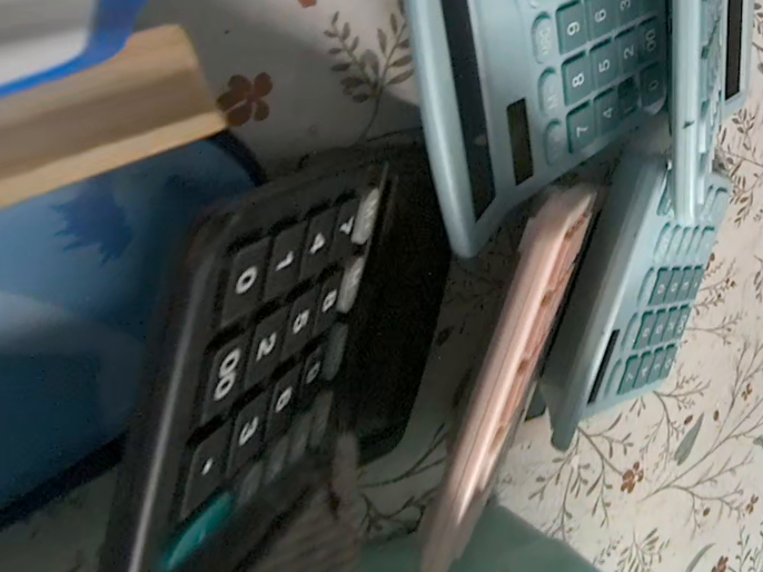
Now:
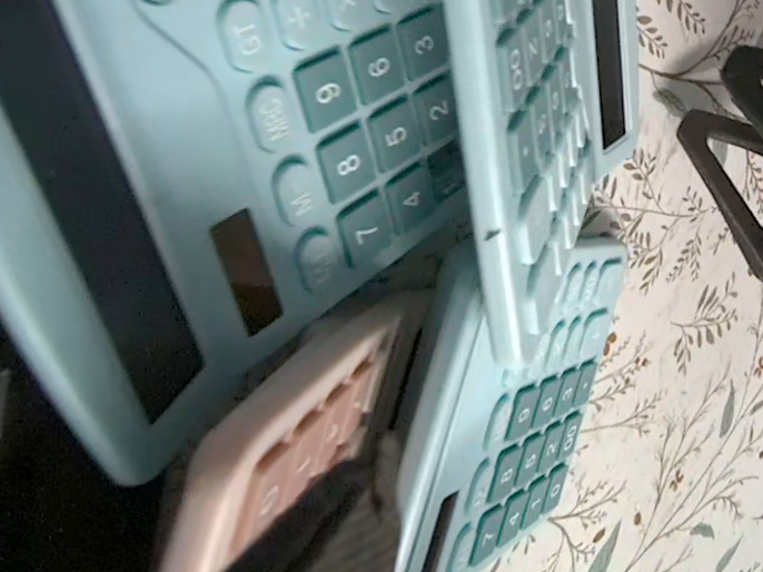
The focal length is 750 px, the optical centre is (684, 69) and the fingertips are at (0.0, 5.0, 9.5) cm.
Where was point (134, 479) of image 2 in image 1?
[466, 253]
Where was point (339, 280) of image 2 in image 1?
[564, 160]
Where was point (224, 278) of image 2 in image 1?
[509, 142]
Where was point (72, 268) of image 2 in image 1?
[458, 115]
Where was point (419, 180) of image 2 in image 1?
[612, 100]
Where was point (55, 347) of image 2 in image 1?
[449, 160]
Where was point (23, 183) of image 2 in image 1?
[446, 57]
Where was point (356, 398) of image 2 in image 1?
[573, 245]
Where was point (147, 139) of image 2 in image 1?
[486, 43]
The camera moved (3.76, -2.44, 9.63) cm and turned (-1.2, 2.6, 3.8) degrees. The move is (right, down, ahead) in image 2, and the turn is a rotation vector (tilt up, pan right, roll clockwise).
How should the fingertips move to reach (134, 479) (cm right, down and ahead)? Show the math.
Match in image 1: (466, 253)
Lens distortion: small
Without the rotation = (466, 253) rotated by (1.2, -2.6, -3.8) degrees = (442, 254)
Disparity in x = 442 - 134 = 308 px
Pixels from centre = 442 - 684 = -242 px
Depth = (focal length * move right - pixels from centre * move ahead) / disparity = (750 * 3.76 - (-242) * 9.63) / 308 = (2820 - (-2330.46)) / 308 = 5150.46 / 308 = 16.7 cm
Right of the camera ≈ -12.3 cm
Down from the camera ≈ 8.5 cm
From the fingertips = (right, down, depth) - fingertips = (-12.3, 8.5, 16.7) - (0.0, 5.0, 9.5) = (-12.3, 3.5, 7.2) cm
Between the fingers? no
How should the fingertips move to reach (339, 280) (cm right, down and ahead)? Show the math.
Match in image 1: (564, 160)
Lens distortion: small
Without the rotation = (564, 160) rotated by (1.2, -2.6, -3.8) degrees = (535, 154)
Disparity in x = 535 - 339 = 196 px
Pixels from centre = 535 - 684 = -149 px
Depth = (focal length * move right - pixels from centre * move ahead) / disparity = (750 * 3.76 - (-149) * 9.63) / 196 = (2820 - (-1434.87)) / 196 = 4254.87 / 196 = 21.7 cm
Right of the camera ≈ -10.0 cm
Down from the camera ≈ 5.7 cm
From the fingertips = (right, down, depth) - fingertips = (-10.0, 5.7, 21.7) - (0.0, 5.0, 9.5) = (-10.0, 0.7, 12.2) cm
Between the fingers? no
